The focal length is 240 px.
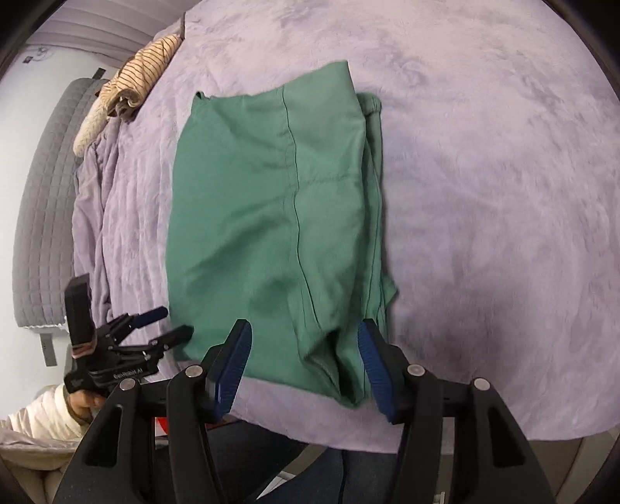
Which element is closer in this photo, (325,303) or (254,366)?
(325,303)

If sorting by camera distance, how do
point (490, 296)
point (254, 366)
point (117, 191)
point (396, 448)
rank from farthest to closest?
point (117, 191) > point (254, 366) > point (396, 448) > point (490, 296)

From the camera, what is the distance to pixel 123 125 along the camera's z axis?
63.5cm

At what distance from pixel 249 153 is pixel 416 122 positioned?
0.153m

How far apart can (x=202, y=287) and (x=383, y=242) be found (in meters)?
0.174

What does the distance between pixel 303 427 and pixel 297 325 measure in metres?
0.109

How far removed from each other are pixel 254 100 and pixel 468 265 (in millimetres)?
248

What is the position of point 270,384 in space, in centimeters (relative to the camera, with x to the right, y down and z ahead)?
(-3.2, 11.5, 20.5)

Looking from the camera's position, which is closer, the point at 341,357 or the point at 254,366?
the point at 341,357

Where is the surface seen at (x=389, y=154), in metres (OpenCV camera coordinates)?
(0.070, -0.090, 0.170)

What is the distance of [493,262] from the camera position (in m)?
0.120

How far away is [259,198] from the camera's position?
0.628 feet

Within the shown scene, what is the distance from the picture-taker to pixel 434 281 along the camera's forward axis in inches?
5.55

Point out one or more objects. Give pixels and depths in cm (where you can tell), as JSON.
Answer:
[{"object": "green garment", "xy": [271, 216], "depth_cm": 18.6}, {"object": "grey quilted headboard", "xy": [42, 216]}, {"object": "striped beige cloth", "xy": [131, 83]}]

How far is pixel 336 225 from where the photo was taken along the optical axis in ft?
0.511

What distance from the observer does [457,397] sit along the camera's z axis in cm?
5.8

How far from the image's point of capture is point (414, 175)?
15.7 centimetres

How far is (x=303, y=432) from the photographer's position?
0.182 metres
